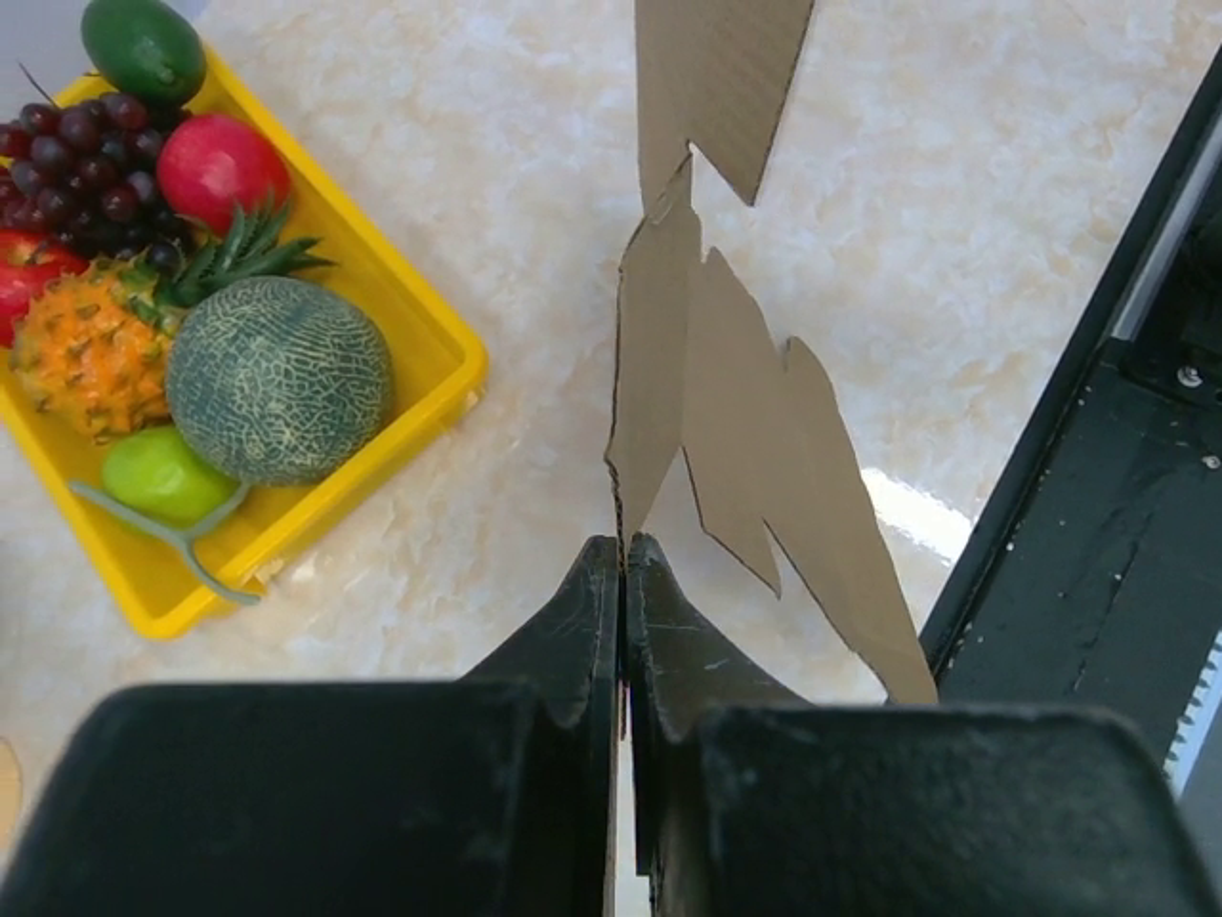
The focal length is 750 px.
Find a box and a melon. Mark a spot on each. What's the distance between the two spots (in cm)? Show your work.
Box: pixel (146, 562), depth ≈ 42.8 cm
Melon: pixel (277, 373), depth ≈ 37.4 cm
Gap in the image plane ≈ 14.5 cm
Depth gap = 42.8 - 37.4 = 5.4 cm
Total distance = sqrt(gap in the image plane^2 + depth gap^2) = sqrt(14.5^2 + 5.4^2) = 15.5 cm
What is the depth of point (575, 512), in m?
0.461
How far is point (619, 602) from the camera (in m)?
0.108
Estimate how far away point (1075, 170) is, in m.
0.492
